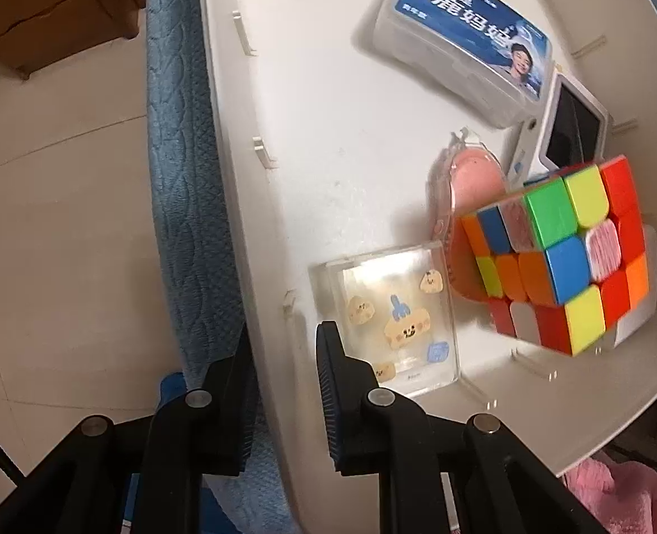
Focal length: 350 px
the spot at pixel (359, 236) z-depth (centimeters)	17.6
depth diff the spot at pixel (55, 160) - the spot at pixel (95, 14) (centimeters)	17.2
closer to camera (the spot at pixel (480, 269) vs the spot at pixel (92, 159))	spot at pixel (480, 269)
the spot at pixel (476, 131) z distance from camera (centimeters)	18.3
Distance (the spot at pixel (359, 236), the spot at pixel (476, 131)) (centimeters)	9.9
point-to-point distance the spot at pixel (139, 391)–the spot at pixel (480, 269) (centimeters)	102.1
